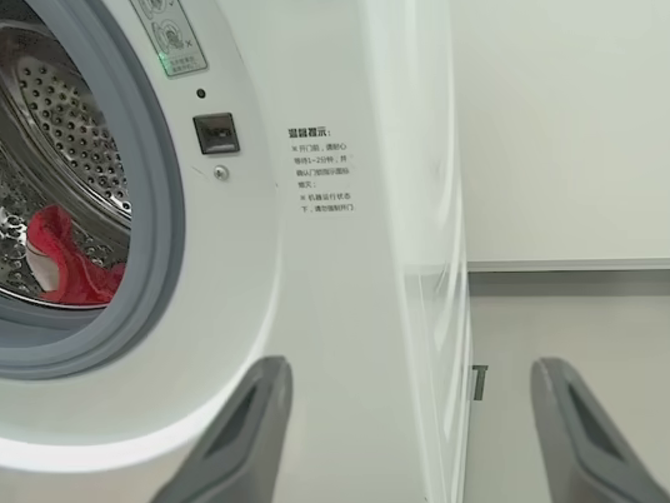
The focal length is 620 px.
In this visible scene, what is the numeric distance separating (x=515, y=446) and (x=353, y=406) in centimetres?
39.3

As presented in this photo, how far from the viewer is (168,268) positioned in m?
0.37

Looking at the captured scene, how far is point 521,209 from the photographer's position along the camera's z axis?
35.79 inches

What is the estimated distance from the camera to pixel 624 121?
2.737 ft

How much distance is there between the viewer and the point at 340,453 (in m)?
0.39

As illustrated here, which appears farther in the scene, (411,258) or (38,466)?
(38,466)

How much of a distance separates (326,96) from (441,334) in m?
0.22

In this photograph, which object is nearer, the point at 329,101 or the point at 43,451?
the point at 329,101

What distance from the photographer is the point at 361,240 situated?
325 mm

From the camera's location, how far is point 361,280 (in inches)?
13.16

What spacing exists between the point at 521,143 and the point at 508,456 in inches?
17.23

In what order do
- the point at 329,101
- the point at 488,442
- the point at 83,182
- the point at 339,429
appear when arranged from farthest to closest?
the point at 488,442
the point at 83,182
the point at 339,429
the point at 329,101

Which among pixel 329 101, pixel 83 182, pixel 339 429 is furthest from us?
pixel 83 182

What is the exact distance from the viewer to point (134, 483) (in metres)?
0.43

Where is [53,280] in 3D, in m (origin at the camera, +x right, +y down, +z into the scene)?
(-0.228, 0.026, 0.519)

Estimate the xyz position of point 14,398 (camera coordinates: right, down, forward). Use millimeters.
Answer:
(-233, 107, 449)

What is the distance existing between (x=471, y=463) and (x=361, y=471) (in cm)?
32.6

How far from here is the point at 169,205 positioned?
1.165 feet

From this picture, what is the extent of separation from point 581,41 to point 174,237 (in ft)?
2.16

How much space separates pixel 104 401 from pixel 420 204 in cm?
25.7

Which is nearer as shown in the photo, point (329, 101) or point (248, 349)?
point (329, 101)

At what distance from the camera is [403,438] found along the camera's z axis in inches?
14.78

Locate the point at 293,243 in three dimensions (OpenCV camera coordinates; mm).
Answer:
(-23, -4, 332)
